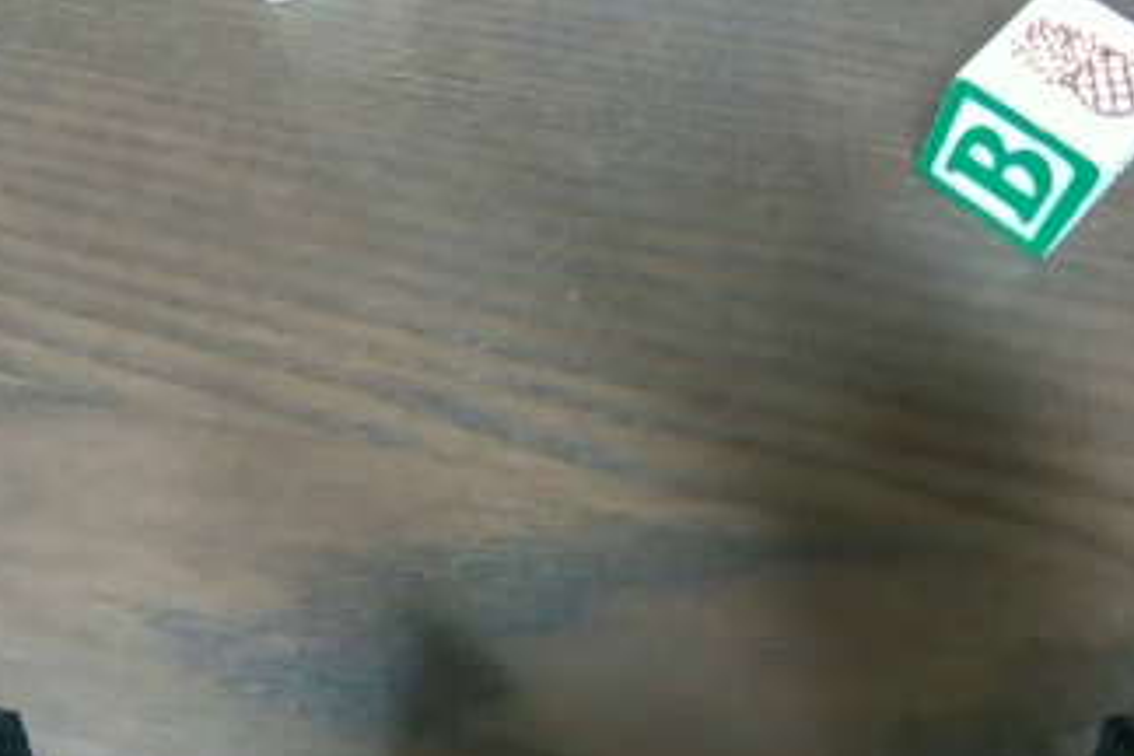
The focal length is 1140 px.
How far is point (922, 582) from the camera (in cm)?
18.7
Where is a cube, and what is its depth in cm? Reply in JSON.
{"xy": [1076, 78], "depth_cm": 19.2}
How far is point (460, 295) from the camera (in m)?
0.213
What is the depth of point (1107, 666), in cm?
18.0
